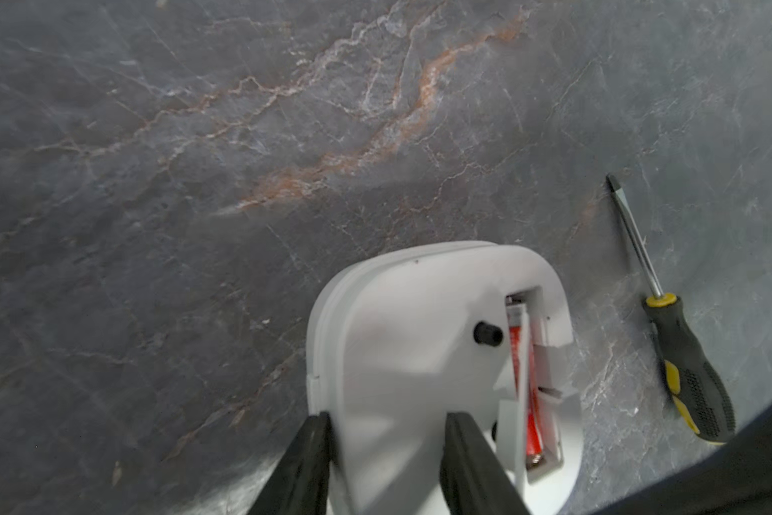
- Must the jaws be moved left so they line up with the screwdriver at (689, 377)?
- Nope.
- Tell me whether the small black knob at (488, 334) is left or right of the end effector.
- Right.
- Is the gripper lined up with the alarm at (408, 340) to within 1.2 centimetres?
- Nope.
- i need the depth for the screwdriver at (689, 377)
(Unit: centimetres)
- 19.0 centimetres.
- How far forward, along the gripper's axis, is the small black knob at (488, 334) from the tips of the jaws (centimetres)?
- 1.9 centimetres.
